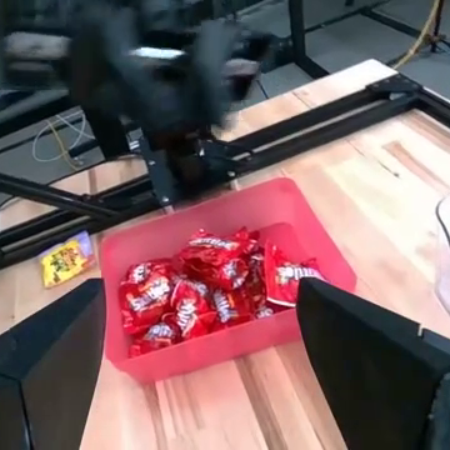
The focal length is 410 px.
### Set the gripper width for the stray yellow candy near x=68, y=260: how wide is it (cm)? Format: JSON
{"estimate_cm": 8.1}

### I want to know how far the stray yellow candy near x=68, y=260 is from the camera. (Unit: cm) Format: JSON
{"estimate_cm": 60.2}

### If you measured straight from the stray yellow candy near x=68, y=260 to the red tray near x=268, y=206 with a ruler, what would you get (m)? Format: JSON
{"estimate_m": 0.299}

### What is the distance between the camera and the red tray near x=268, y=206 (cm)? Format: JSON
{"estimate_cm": 52.1}

